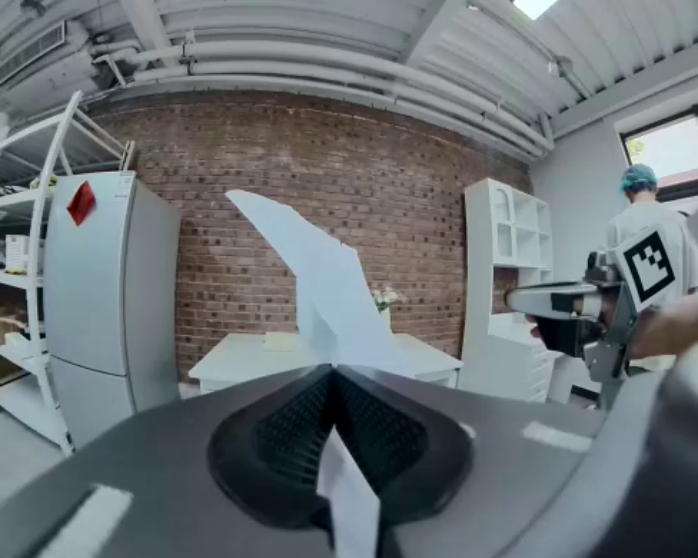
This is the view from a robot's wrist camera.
Measured from the camera, pixel [180, 169] is 1.13 m away.
Measured from the camera, pixel [398, 89] is 1.27 m away.
Measured from the camera, pixel [232, 291] is 1.27 m away.
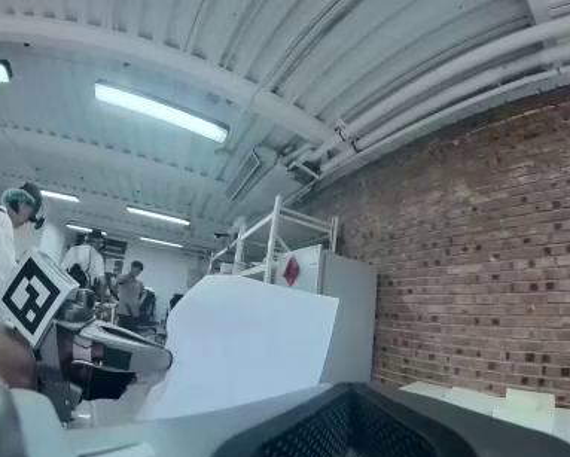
Measured from the camera, pixel [154, 238] is 5.50 m away.
Measured from the camera, pixel [390, 282] is 1.44 m away.
Measured from the camera, pixel [466, 182] is 1.13 m away.
